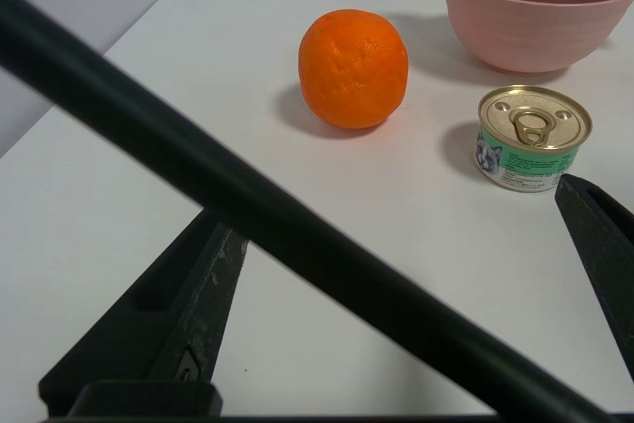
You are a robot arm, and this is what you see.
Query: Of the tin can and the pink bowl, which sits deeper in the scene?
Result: pink bowl
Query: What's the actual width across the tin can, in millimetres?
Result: 57
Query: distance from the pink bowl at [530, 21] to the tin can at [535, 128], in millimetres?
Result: 91
